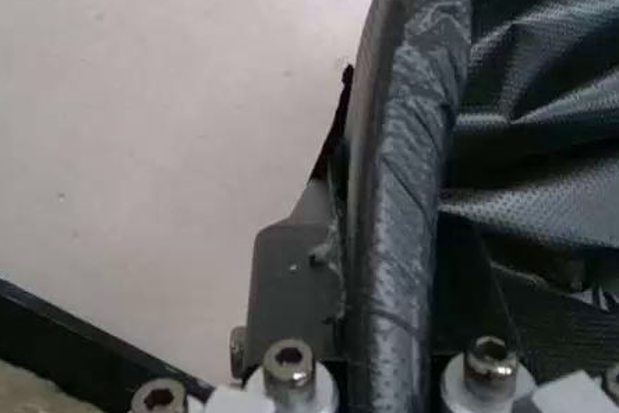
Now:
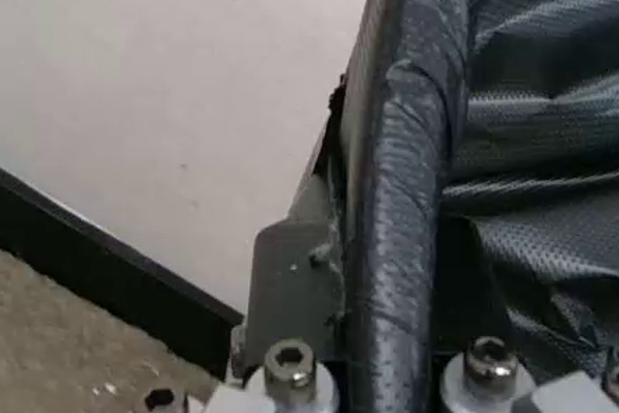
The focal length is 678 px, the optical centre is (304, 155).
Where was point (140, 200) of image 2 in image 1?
[16, 233]
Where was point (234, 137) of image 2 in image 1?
[109, 160]
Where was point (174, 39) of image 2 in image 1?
[39, 62]
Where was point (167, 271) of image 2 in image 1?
[52, 306]
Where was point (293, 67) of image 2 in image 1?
[163, 84]
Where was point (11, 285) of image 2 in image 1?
out of view
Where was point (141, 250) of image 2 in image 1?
[22, 286]
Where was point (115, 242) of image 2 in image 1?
out of view
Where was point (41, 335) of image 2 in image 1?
out of view
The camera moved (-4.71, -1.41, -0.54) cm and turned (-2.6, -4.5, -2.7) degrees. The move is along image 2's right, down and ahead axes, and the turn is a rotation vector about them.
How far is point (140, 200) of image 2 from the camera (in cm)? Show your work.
Match in image 1: (16, 233)
Lens distortion: small, but non-square pixels can throw off triangulation
Estimated depth ≈ 50.6 cm
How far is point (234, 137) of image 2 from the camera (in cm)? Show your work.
Match in image 1: (109, 160)
Lens distortion: small
With the camera's turn undone = (109, 160) rotated by (2.6, 4.5, 2.7) degrees = (166, 122)
Parallax in x = 166 - 234 = -68 px
Pixels from centre = 166 - 304 = -138 px
Depth = (focal length * move right - pixels from centre * move ahead) / parallax = (678 * (-4.71) - (-138) * (-0.54)) / (-68) = (-3193.38 - 74.52) / (-68) = -3267.9 / (-68) = 48.1 cm
